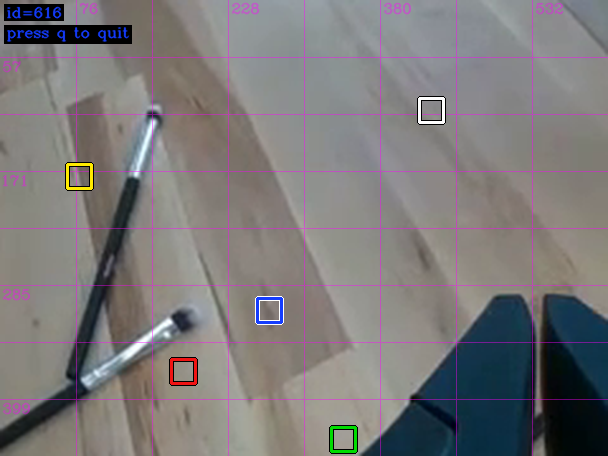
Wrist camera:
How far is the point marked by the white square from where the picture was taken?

Roughly 37.8 cm

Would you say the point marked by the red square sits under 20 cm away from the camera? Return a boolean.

False

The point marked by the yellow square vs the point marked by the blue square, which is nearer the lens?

The point marked by the blue square

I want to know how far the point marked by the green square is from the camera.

Roughly 29.1 cm

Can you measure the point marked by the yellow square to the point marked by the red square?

Roughly 14.3 cm

